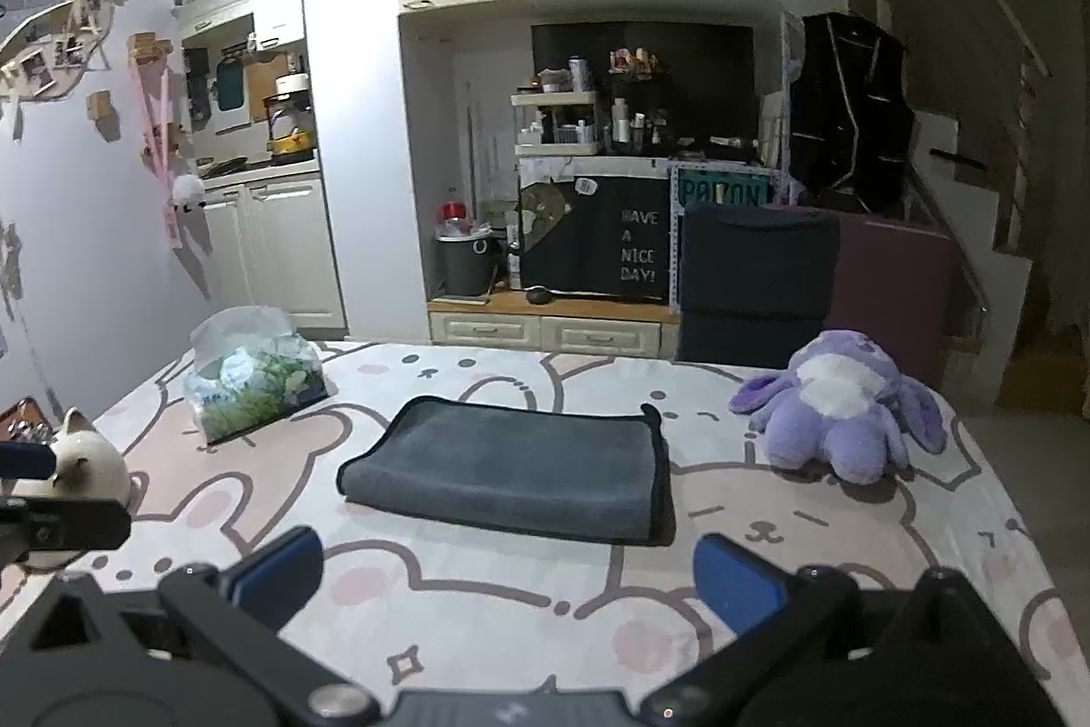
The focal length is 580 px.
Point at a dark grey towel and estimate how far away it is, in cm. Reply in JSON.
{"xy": [478, 465], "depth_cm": 56.0}
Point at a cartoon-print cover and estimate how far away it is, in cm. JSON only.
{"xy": [417, 602], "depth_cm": 42.9}
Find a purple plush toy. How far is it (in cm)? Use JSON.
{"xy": [839, 403], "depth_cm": 50.9}
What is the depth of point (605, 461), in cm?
55.5
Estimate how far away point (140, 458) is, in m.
0.619
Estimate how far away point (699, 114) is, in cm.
212.3
